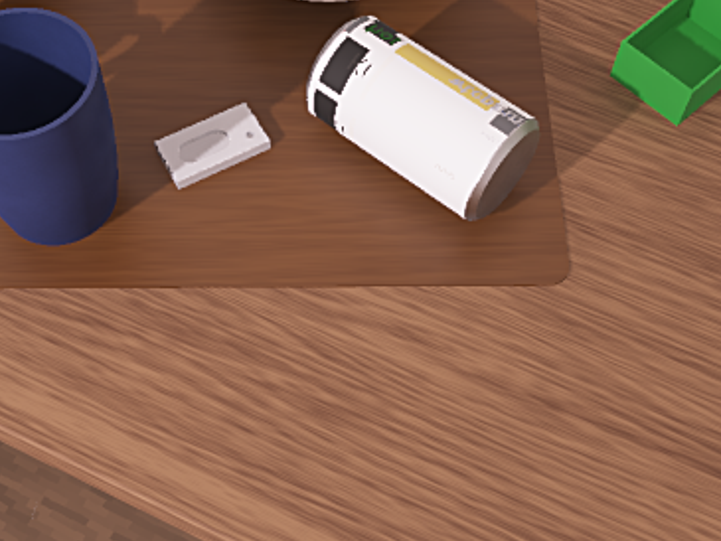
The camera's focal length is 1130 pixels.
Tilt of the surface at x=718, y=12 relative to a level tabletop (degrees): 90
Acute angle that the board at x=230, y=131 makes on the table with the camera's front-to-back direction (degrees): 57
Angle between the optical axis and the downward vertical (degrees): 29
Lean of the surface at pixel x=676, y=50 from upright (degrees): 90
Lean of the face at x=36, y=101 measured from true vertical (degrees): 5
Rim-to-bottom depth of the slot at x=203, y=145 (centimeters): 0.3
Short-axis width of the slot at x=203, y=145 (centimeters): 1.6
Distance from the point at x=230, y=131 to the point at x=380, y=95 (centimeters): 10.1
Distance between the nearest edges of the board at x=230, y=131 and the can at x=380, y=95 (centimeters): 2.9
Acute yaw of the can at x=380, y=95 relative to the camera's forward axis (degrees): 53
